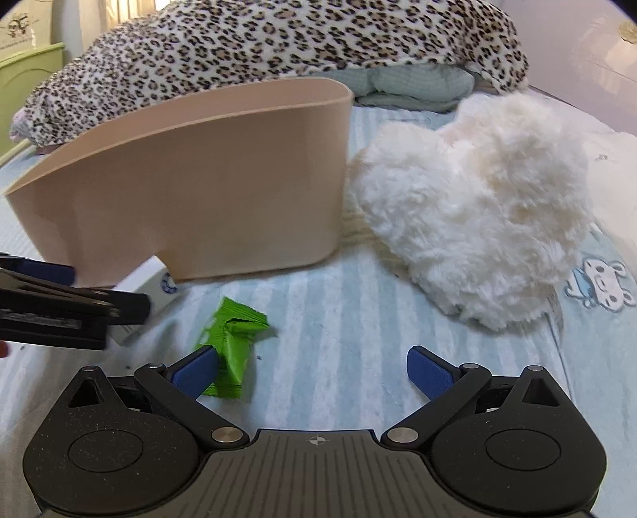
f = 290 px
Identify whichever of the green packet seen at (233, 339) and the spot at (344, 504) lies farther from the camera. Reply in plain English. Answer: the green packet seen at (233, 339)
Can you tell how far the white fluffy heart cushion seen at (474, 223) is from the camera? Answer in centimetres. Reply in plain English. Answer: About 14.7 cm.
How far does the spot at (120, 174) lie from the point of view of this shot? Answer in centimetres. Reply in plain English. Answer: Its depth is about 13.6 cm.
I'm trying to figure out if the spot at (260, 287) or the spot at (419, 154) is closer to the camera. Which? Reply in plain English. Answer: That would be the spot at (419, 154).
Is the spot at (361, 409) out past 30 cm from the camera? Yes or no? Answer: No
What is the distance between the white fluffy heart cushion seen at (474, 223) and the green packet seen at (233, 339), measured point to point? Answer in centimetres. Reply in plain English. Answer: Roughly 14.9 cm.
